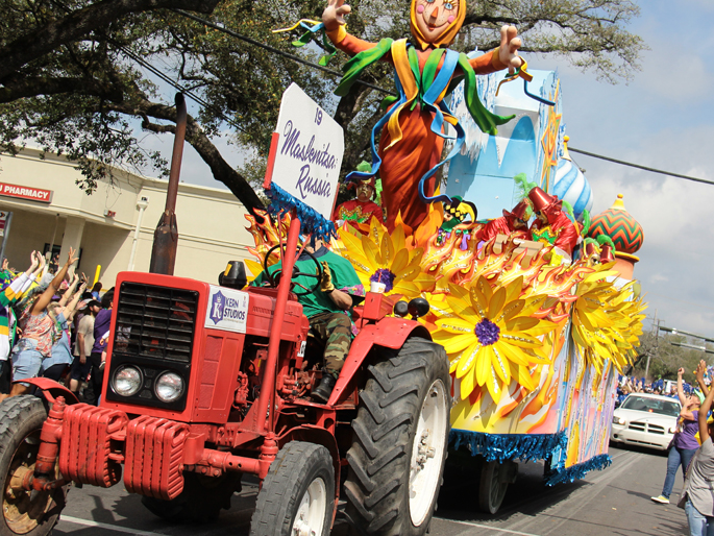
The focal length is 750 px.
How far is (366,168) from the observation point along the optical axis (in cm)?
821

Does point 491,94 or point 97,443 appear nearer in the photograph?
point 97,443

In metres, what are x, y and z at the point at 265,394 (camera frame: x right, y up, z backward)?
(-0.46, -0.64, -3.83)

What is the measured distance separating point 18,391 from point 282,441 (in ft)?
15.3

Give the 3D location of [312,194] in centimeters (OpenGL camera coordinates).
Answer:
(-25, 41, -420)

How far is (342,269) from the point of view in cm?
509

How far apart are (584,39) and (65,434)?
17.5 meters

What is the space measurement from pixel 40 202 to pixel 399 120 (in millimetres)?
25283

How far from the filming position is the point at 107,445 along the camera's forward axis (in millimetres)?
3482

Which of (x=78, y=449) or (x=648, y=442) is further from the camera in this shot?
(x=648, y=442)

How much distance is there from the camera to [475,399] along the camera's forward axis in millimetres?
6170

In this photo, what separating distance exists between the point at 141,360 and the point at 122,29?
32.7ft

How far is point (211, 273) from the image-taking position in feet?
102

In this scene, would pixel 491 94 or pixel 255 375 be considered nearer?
pixel 255 375

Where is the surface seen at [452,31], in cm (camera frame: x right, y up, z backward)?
(94, 231, -739)

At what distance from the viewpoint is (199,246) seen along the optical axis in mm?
30917

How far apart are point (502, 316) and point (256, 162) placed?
15637 millimetres

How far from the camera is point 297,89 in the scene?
13.1 ft

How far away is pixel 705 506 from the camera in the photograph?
5.17 m

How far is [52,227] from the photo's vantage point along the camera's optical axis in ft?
105

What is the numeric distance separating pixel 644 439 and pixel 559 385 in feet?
41.0

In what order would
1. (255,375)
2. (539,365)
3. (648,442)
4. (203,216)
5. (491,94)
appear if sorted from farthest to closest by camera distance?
(203,216) → (648,442) → (491,94) → (539,365) → (255,375)

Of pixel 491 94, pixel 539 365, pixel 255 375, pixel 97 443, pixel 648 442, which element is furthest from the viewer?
pixel 648 442
